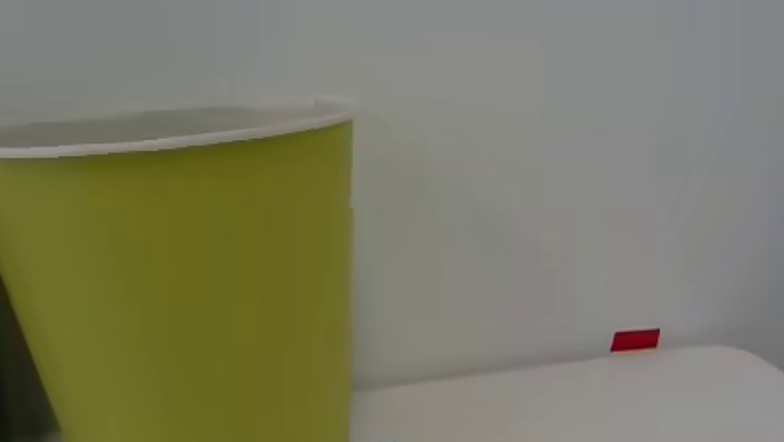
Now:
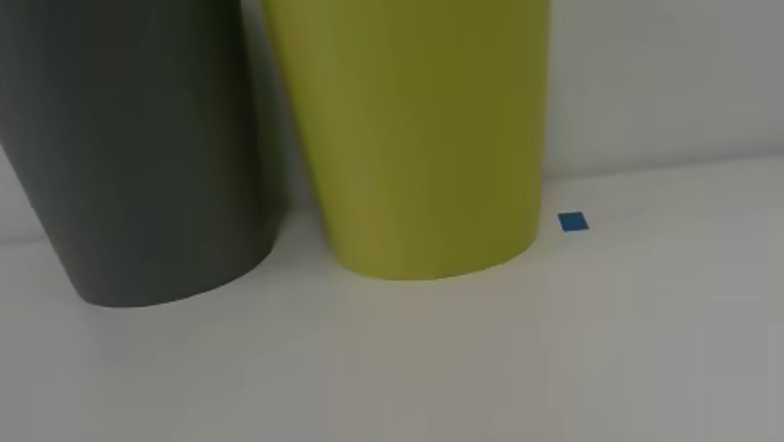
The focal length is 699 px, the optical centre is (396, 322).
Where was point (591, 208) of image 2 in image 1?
[406, 440]
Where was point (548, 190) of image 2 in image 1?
[360, 407]
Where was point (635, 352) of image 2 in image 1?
out of view
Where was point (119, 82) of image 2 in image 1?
out of view
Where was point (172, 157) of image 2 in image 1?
out of view
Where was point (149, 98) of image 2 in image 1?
out of view
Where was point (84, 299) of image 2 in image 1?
out of view
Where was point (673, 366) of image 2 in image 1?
out of view
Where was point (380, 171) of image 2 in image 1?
out of view
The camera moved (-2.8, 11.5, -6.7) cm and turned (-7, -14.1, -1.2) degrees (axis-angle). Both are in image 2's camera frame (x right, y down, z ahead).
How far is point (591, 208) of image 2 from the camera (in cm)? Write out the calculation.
Match in image 1: (406, 440)
Lens distortion: small
With the camera's turn undone = (406, 440) rotated by (7, 14.1, 1.2) degrees = (579, 358)
Shift in y = 358 - 208 = 150 px
Pixels from centre = 358 - 322 = 36 px
Depth = (focal length · move down - pixels from centre · move ahead) / shift = (699 · 11.5 - 36 · (-6.7)) / 150 = (8038.5 - (-241.2)) / 150 = 8279.7 / 150 = 55.2 cm
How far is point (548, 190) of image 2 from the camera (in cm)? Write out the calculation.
Match in image 1: (360, 407)
Lens distortion: small
With the camera's turn undone = (360, 407) rotated by (7, 14.1, 1.2) degrees = (533, 323)
Shift in y = 323 - 190 = 133 px
Pixels from centre = 323 - 322 = 1 px
Depth = (focal length · move down - pixels from centre · move ahead) / shift = (699 · 11.5 - 1 · (-6.7)) / 133 = (8038.5 - (-6.7)) / 133 = 8045.2 / 133 = 60.5 cm
